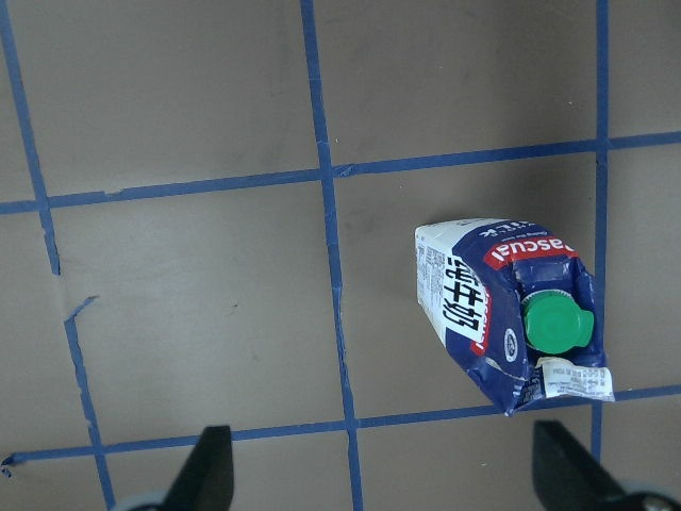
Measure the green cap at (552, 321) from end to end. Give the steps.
Physical size ≈ 3.5 cm
Edges: (524, 325), (593, 316)
Apparent size = sqrt((593 - 524)^2 + (325 - 316)^2) = 70 px
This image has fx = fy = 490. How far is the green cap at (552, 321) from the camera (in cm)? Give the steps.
Depth = focal length * physical size / apparent size = 490 * 3.5 / 70 = 24.5 cm
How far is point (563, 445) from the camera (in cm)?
12.7
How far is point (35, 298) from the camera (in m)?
0.441
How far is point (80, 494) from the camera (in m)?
0.485
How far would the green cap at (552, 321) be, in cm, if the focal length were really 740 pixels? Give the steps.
Depth = focal length * physical size / apparent size = 740 * 3.5 / 70 = 37.0 cm
